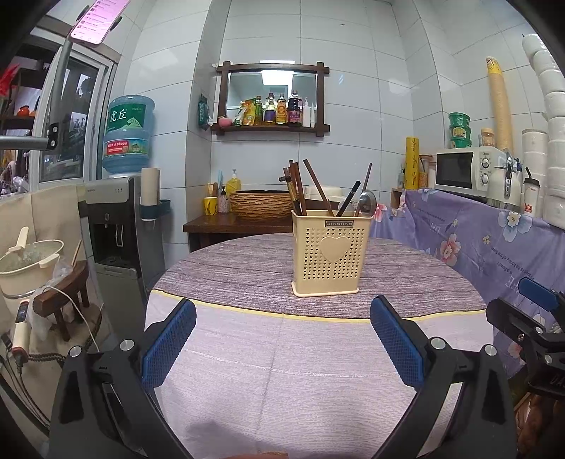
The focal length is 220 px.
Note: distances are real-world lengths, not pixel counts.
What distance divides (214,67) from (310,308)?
1.58 metres

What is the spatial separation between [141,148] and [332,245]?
0.97 metres

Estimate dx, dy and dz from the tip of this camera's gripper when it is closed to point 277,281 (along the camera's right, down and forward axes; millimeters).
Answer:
(-14, 61, 331)

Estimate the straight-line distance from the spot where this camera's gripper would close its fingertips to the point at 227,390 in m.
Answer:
0.16

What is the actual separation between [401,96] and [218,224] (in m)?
1.62

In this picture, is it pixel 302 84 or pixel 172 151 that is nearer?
pixel 172 151

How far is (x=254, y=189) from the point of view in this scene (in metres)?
1.41

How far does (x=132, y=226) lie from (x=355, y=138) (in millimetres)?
1435

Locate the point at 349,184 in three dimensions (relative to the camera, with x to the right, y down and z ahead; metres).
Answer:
(0.452, -0.363, 1.420)

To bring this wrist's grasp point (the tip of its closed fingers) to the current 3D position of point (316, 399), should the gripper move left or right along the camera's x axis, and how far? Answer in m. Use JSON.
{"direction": "right", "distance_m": 0.036}

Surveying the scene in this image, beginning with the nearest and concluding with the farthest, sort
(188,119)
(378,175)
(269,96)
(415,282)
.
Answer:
(415,282) < (188,119) < (269,96) < (378,175)

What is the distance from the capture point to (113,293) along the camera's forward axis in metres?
0.83

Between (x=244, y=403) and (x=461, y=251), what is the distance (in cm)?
94.6

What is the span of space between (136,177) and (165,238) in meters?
0.41

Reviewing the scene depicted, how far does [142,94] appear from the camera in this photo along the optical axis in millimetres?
846

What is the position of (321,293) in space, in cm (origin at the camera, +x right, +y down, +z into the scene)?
(7.3, 10.8, 40.7)

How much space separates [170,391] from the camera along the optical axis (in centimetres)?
17.1

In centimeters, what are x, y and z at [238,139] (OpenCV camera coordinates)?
(-30.0, -65.4, 132.5)

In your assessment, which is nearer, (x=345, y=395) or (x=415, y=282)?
(x=345, y=395)

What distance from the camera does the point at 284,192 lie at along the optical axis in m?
1.29

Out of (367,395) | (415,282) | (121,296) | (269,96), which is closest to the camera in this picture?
(367,395)

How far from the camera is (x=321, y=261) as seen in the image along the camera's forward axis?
38.6 cm

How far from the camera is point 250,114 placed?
1202 millimetres

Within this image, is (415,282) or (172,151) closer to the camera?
(415,282)

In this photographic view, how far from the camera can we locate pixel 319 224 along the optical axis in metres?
0.36

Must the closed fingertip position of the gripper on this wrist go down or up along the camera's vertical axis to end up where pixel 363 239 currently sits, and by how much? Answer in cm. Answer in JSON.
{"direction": "up", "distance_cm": 3.1}

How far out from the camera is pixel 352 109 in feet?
4.19
